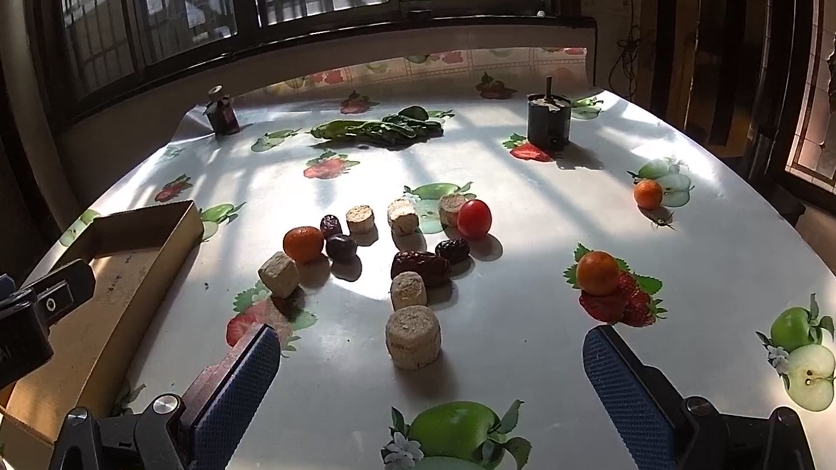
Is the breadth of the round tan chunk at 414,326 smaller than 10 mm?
no
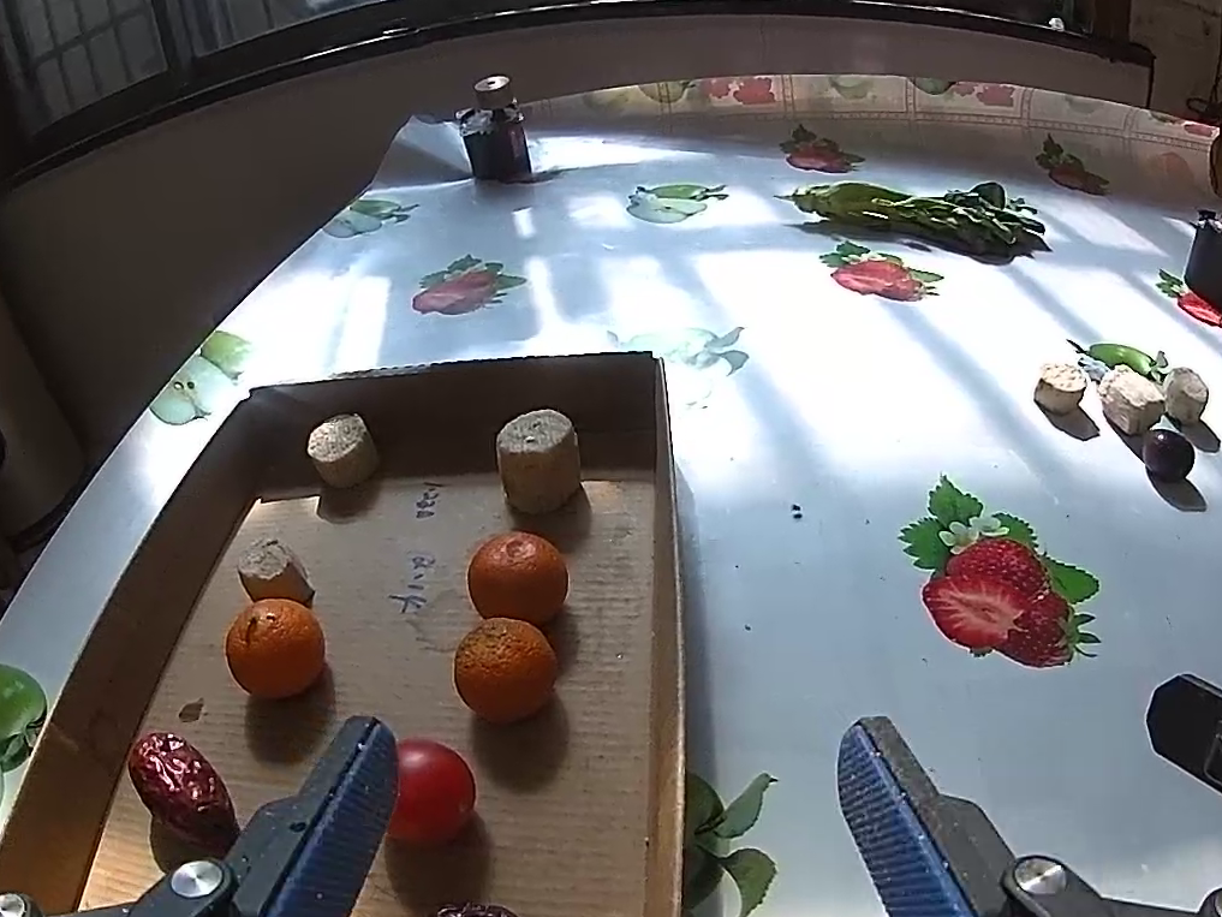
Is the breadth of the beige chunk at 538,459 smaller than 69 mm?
yes
